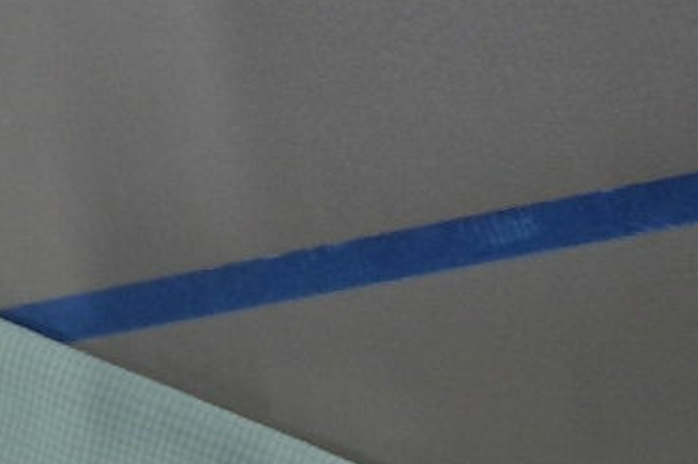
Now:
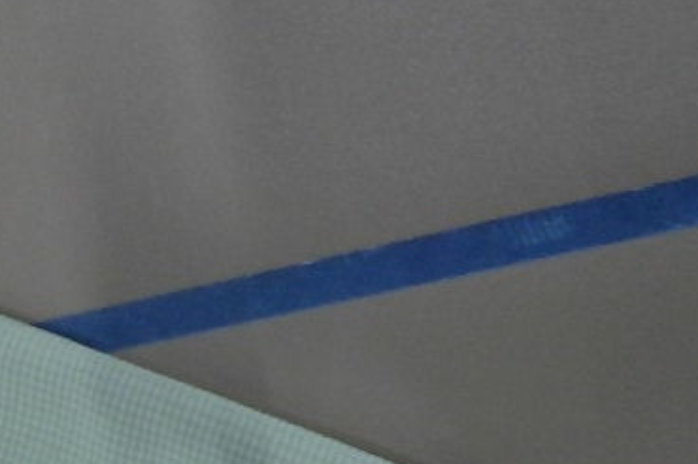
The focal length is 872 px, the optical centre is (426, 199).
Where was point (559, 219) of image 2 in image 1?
[527, 219]
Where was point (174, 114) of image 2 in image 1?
[140, 102]
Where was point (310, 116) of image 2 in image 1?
[277, 107]
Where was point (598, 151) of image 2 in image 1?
[569, 151]
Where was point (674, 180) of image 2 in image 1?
[644, 182]
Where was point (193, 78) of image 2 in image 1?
[160, 66]
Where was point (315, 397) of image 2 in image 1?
[276, 393]
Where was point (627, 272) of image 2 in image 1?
[594, 274]
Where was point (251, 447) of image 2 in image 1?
[210, 443]
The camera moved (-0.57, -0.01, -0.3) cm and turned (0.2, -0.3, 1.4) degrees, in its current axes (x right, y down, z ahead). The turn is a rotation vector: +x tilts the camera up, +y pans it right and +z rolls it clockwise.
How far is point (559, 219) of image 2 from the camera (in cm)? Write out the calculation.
Match in image 1: (527, 219)
Lens distortion: small
Corrected for the turn = (527, 219) rotated by (-0.2, 0.3, -1.4) degrees = (532, 220)
Disparity in x = 532 − 559 = -27 px
Pixels from centre = 532 − 426 = 106 px
Depth = (focal length × move right − pixels from centre × move ahead) / disparity = (872 × (-0.57) − 106 × (-0.3)) / (-27) = (-497.04 − (-31.8)) / (-27) = -465.24 / (-27) = 17.2 cm
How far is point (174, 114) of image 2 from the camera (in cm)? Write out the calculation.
Match in image 1: (140, 102)
Lens distortion: small
Corrected for the turn = (140, 102) rotated by (-0.2, 0.3, -1.4) degrees = (143, 112)
Disparity in x = 143 − 174 = -31 px
Pixels from centre = 143 − 426 = -283 px
Depth = (focal length × move right − pixels from centre × move ahead) / disparity = (872 × (-0.57) − (-283) × (-0.3)) / (-31) = (-497.04 − 84.9) / (-31) = -581.94 / (-31) = 18.8 cm
